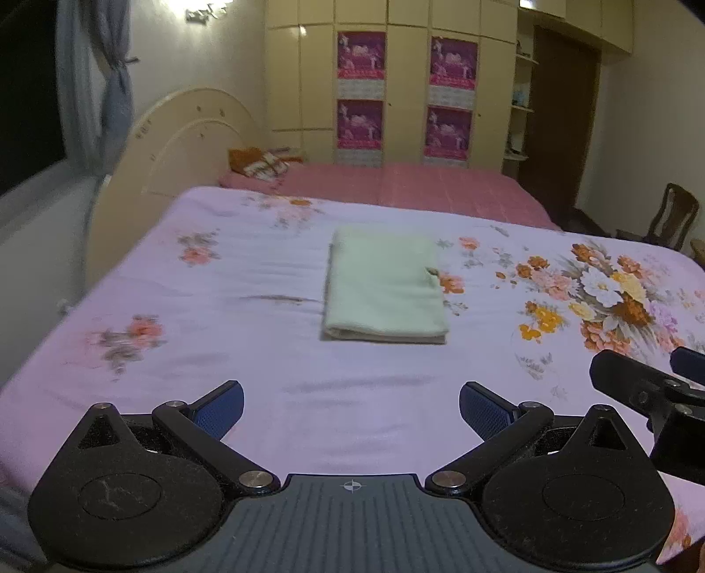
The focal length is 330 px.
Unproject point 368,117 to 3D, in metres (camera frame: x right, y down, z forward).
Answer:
(0.123, -1.563, 2.390)

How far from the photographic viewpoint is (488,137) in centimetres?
240.8

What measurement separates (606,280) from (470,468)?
2.579 ft

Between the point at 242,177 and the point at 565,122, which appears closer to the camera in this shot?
the point at 242,177

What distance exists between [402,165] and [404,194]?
61.0 centimetres

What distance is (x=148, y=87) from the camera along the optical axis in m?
0.995

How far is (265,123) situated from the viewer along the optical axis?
2.337 meters

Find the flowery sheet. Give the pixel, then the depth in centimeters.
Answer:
(608, 291), 57.8 centimeters

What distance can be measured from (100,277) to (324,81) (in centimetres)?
222.6

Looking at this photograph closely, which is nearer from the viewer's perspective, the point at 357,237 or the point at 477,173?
the point at 357,237

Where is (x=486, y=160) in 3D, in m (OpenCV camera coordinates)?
(1.166, -1.306, 2.543)

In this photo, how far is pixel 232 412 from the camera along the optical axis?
122 mm

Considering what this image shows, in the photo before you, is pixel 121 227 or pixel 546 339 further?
pixel 121 227

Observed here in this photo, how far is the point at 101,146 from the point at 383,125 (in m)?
2.187

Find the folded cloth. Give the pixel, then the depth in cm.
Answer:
(384, 287), 55.9 cm

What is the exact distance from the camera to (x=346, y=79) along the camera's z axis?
7.159 feet

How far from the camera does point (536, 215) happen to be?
1.593m

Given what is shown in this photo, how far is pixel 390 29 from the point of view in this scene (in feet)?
6.137

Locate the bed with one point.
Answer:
(246,273)

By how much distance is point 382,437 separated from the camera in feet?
1.176
